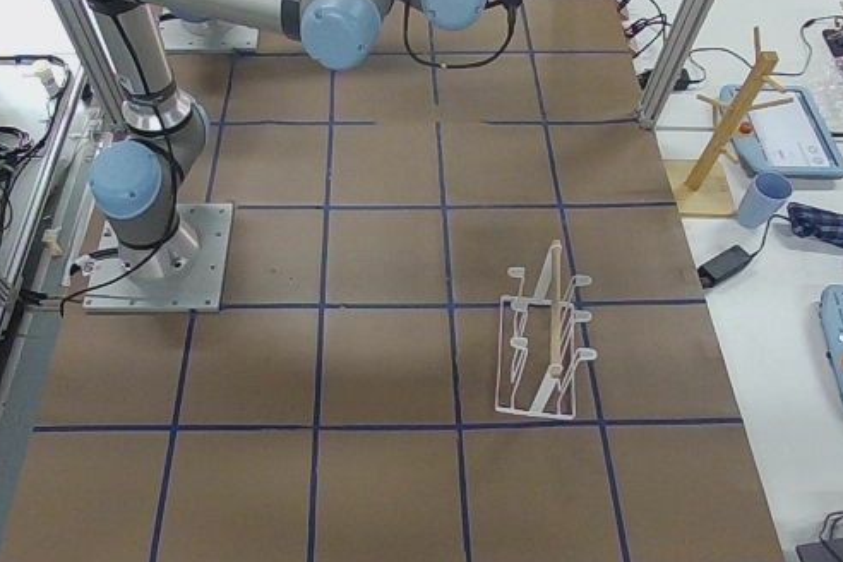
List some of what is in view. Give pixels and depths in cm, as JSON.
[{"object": "blue cup on desk", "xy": [766, 192], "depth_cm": 129.8}, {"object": "white wire cup rack", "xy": [537, 357], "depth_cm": 111.8}, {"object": "wooden mug tree stand", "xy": [705, 187], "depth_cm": 140.1}, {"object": "black power adapter", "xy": [729, 261], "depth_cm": 129.0}]
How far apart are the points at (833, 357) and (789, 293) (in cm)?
15.9
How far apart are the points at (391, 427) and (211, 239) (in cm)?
52.4
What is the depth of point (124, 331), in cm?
115.3
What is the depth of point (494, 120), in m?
1.42
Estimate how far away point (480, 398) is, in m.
1.08
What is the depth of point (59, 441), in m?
1.05
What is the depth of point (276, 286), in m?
1.20
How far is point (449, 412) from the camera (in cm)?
107.1
